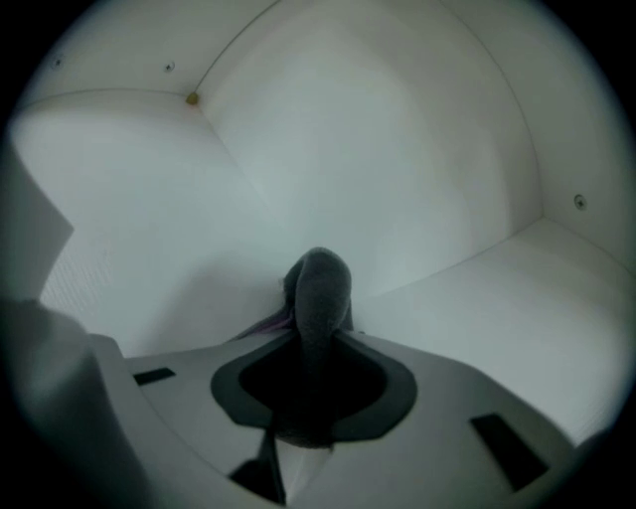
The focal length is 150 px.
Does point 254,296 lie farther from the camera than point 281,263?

No

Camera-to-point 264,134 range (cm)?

12.5

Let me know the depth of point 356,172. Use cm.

12.1

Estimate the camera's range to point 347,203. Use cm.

13.6

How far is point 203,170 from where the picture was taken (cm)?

11.8

